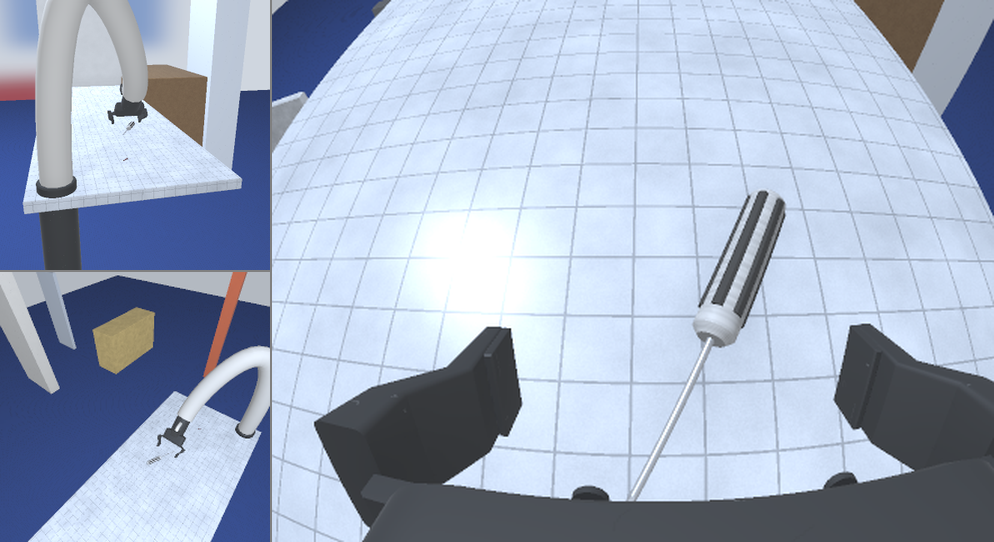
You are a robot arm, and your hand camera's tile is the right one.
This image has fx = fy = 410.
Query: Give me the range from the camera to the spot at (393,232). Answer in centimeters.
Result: 18 centimeters
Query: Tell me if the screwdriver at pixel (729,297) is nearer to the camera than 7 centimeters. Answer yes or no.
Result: No
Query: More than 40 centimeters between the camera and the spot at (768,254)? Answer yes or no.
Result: No
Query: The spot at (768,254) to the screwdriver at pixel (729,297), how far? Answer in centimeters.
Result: 3 centimeters
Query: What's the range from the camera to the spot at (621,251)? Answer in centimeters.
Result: 17 centimeters
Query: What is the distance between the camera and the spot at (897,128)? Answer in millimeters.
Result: 214 millimeters
